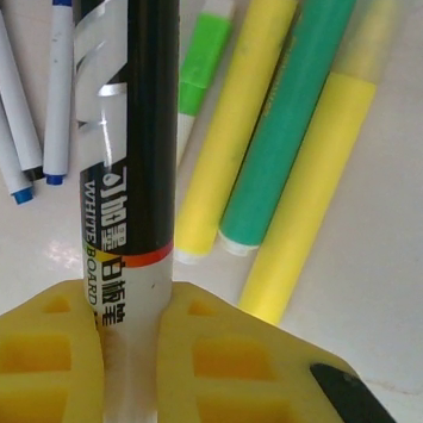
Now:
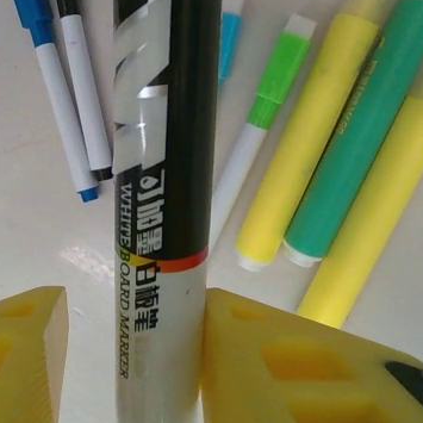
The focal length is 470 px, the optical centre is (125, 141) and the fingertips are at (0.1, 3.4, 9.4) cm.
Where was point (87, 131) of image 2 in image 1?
[15, 130]
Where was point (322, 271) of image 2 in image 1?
[259, 259]
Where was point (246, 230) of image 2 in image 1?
[179, 222]
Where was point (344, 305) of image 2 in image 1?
[283, 295]
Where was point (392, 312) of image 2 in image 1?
[332, 298]
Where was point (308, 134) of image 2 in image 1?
[235, 118]
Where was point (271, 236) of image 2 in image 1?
[204, 227]
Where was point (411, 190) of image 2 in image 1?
[340, 169]
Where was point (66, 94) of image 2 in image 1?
out of view
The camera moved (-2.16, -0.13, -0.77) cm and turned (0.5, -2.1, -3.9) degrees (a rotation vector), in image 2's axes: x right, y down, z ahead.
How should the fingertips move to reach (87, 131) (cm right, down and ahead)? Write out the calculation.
In image 1: (15, 130)
Lens distortion: small
Without the rotation = (15, 130) rotated by (-0.5, 2.1, 3.9) degrees = (34, 127)
Parallax in x = 34 - 87 = -53 px
Pixels from centre = 34 - 125 = -91 px
Depth = (focal length * move right - pixels from centre * move ahead) / parallax = (470 * (-2.16) - (-91) * (-0.77)) / (-53) = (-1015.2 - 70.07) / (-53) = -1085.27 / (-53) = 20.5 cm
Right of the camera = (x - centre x) * depth / focal length = (87 - 125) * 20.5 / 470 = -1.7 cm
Down from the camera = (y - centre y) * depth / focal length = (131 - 141) * 20.5 / 470 = -0.4 cm
Offset = (right, down, depth) - fingertips = (-1.7, -0.4, 20.5) - (0.1, 3.4, 9.4) = (-1.8, -3.8, 11.1) cm
Between the fingers? no
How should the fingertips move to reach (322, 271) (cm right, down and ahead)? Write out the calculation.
In image 1: (259, 259)
Lens distortion: small
Without the rotation = (259, 259) rotated by (-0.5, 2.1, 3.9) degrees = (270, 274)
Parallax in x = 270 - 322 = -52 px
Pixels from centre = 270 - 125 = 145 px
Depth = (focal length * move right - pixels from centre * move ahead) / parallax = (470 * (-2.16) - 145 * (-0.77)) / (-52) = (-1015.2 - (-111.65)) / (-52) = -903.55 / (-52) = 17.4 cm
Right of the camera = (x - centre x) * depth / focal length = (322 - 125) * 17.4 / 470 = 7.3 cm
Down from the camera = (y - centre y) * depth / focal length = (271 - 141) * 17.4 / 470 = 4.8 cm
Offset = (right, down, depth) - fingertips = (7.3, 4.8, 17.4) - (0.1, 3.4, 9.4) = (7.2, 1.4, 8.0) cm
Between the fingers? no
